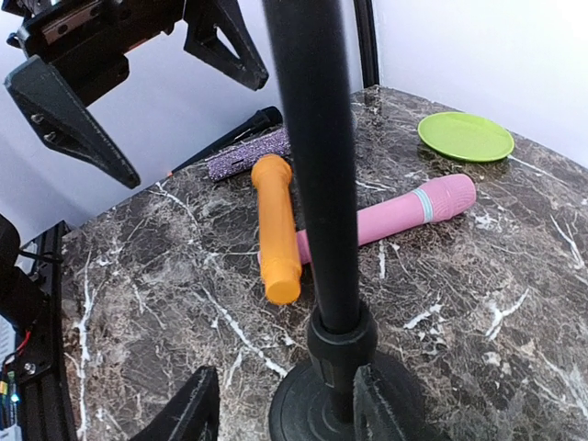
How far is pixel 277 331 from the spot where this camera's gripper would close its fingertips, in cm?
16.8

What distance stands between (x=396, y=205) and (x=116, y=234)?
1.204 ft

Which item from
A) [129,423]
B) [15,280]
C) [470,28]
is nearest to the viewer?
[129,423]

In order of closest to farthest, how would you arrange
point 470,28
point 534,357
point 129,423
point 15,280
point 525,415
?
point 525,415, point 534,357, point 129,423, point 15,280, point 470,28

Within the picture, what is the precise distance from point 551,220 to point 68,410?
550mm

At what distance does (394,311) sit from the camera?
0.812ft

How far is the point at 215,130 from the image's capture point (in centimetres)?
56.0

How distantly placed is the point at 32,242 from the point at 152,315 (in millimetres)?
368

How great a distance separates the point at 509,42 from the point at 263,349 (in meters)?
0.57

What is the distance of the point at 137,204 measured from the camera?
0.45 meters

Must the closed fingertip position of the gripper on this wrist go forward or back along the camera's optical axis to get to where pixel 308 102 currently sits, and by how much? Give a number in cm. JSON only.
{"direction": "back", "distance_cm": 4.5}

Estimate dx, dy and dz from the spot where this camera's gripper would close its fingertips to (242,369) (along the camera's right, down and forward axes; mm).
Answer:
(-35, 68, 140)

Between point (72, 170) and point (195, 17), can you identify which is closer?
point (195, 17)

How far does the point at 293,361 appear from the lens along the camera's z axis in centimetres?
23.3

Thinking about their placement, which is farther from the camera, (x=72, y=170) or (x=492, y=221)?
(x=72, y=170)

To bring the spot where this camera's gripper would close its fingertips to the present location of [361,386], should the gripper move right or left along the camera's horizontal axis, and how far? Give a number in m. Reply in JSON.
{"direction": "right", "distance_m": 0.020}

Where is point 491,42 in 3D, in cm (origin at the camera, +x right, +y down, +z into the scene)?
(34.9, -30.3, 39.6)

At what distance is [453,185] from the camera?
28.6 centimetres

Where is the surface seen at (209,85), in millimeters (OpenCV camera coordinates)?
(-133, -238, 509)

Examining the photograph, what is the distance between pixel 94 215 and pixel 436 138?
591mm

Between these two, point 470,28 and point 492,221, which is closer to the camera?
point 492,221

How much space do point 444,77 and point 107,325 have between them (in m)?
0.68

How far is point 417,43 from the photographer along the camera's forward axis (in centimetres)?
52.9

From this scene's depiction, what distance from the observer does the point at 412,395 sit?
0.18 m

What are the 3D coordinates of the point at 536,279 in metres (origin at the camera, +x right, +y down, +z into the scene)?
(0.238, 0.055, 0.230)

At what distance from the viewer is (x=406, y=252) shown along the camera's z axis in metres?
0.29

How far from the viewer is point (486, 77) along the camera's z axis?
1.448 ft
